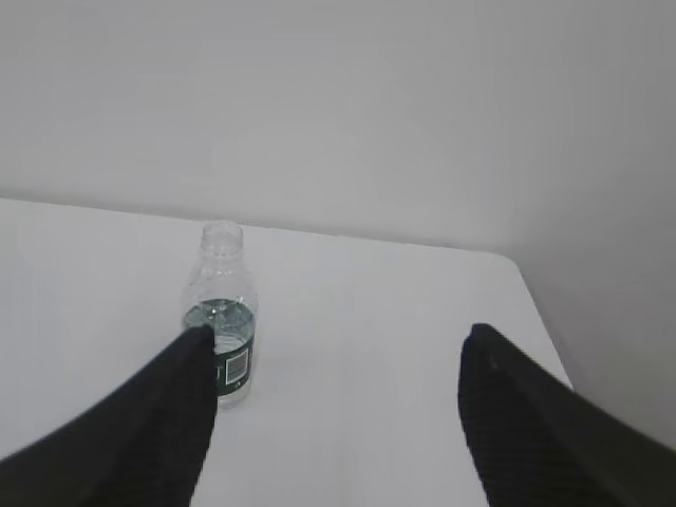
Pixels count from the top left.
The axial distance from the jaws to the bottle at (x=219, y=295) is 23.8 cm.
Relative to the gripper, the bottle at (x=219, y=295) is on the left.
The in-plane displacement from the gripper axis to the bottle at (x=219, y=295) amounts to 8.3 cm left and 12.9 cm down.
